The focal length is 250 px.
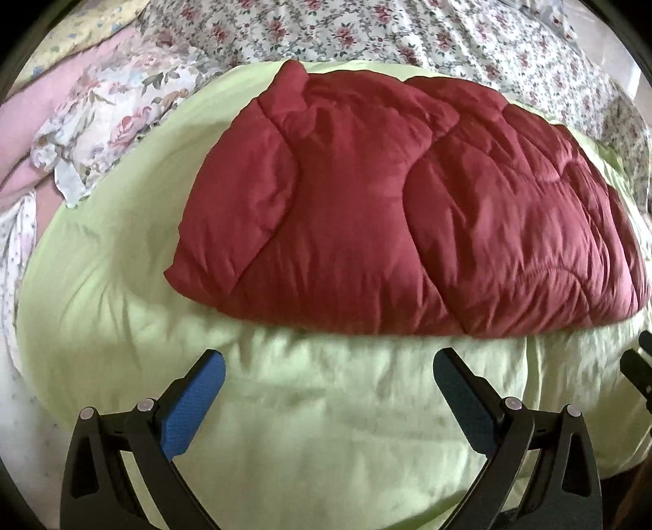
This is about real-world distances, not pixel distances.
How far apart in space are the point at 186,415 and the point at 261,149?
0.166 m

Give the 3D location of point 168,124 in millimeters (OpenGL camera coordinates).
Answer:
(-325, 303, -370)

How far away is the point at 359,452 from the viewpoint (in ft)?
0.438

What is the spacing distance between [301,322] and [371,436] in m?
0.091

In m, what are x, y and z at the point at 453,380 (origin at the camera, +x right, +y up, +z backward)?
(0.051, -0.044, -0.086)

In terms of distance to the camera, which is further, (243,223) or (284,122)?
(284,122)

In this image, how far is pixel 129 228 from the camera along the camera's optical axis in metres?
0.248

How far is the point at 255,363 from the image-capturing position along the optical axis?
0.578 ft

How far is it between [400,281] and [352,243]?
0.034 meters

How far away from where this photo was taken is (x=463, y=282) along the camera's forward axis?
12.9cm

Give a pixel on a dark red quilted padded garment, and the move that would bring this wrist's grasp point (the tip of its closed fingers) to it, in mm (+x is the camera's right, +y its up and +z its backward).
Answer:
(399,204), offset (43, 75, -11)

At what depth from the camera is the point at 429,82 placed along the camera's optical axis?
0.766 ft

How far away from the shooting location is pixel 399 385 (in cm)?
15.8

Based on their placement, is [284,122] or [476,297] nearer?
[476,297]

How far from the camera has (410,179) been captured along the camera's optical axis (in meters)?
0.150

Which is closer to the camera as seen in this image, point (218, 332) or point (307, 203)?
point (307, 203)

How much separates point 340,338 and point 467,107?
0.269m

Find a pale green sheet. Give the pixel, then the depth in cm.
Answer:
(318, 428), 14.6 cm

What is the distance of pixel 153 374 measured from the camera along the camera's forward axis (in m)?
0.163
